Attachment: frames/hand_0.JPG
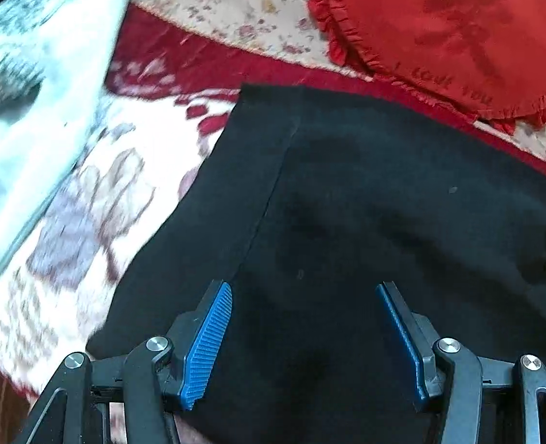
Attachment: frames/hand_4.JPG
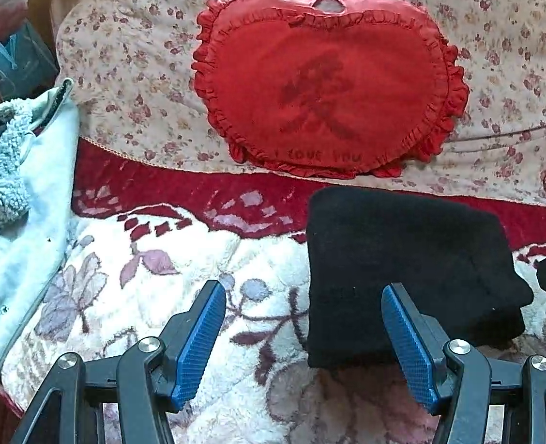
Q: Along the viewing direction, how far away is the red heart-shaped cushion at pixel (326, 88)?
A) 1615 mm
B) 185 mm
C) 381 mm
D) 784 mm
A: C) 381 mm
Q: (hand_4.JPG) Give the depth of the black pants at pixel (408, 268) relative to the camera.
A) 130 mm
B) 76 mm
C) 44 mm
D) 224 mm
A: D) 224 mm
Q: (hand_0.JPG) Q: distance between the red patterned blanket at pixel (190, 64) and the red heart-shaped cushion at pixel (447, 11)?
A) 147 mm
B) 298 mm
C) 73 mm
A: B) 298 mm
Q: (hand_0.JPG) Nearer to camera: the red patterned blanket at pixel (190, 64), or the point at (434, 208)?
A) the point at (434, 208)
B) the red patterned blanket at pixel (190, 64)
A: A) the point at (434, 208)
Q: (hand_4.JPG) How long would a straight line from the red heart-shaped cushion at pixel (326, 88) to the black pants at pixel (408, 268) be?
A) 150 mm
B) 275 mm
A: B) 275 mm
